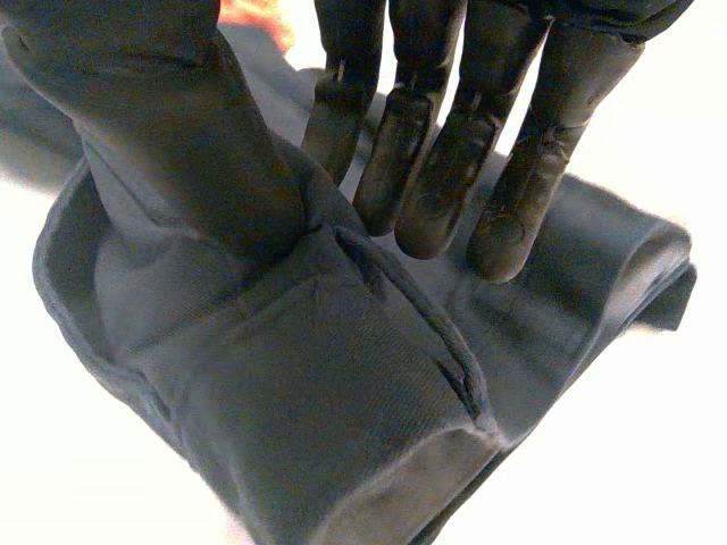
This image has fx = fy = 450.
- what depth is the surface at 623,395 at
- 22.1 centimeters.
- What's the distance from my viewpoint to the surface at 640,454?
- 19.2 centimeters.
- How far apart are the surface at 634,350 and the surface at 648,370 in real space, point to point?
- 1.4 centimeters.
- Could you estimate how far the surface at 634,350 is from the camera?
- 25.4 centimeters.
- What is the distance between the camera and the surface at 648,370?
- 24.4 centimeters.
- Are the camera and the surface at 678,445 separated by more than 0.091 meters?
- Yes.
